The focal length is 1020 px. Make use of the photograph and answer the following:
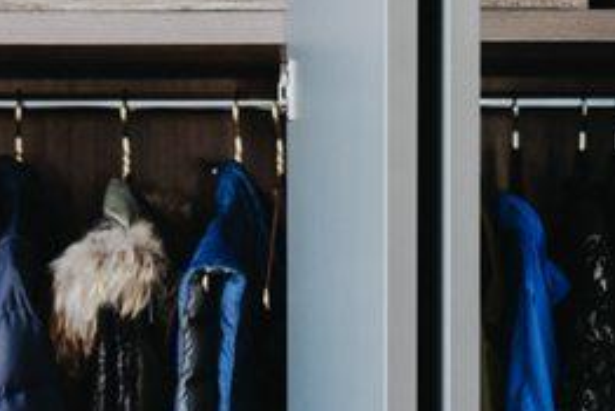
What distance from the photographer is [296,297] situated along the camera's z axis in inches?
40.6

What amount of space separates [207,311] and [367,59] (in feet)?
2.06

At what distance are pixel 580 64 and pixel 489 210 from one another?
310 mm

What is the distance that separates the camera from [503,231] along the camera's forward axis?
1.14 meters

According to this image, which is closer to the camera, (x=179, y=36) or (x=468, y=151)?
(x=468, y=151)

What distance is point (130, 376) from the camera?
45.8 inches

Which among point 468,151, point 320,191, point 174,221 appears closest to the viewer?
point 468,151

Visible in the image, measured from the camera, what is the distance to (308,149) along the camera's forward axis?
3.03 ft

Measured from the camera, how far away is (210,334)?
1144mm

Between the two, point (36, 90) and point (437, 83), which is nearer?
point (437, 83)

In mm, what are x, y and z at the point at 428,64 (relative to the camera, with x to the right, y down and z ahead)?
(68, -80, 582)

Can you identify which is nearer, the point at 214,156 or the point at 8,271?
the point at 8,271

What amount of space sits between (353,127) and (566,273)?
611 mm

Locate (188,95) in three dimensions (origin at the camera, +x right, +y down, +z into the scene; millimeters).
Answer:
(-169, -157, 1459)

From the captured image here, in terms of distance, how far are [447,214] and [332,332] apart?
22cm

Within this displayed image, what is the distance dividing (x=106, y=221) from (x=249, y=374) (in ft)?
0.86

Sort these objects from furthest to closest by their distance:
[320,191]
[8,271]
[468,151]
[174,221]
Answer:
[174,221], [8,271], [320,191], [468,151]

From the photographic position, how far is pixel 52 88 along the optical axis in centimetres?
146

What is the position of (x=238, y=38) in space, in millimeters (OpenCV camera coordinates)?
(-77, -185, 1145)

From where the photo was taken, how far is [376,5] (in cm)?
54

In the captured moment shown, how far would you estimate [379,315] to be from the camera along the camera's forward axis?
1.76 ft

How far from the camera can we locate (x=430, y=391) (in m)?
0.58

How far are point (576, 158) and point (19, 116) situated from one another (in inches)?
30.0
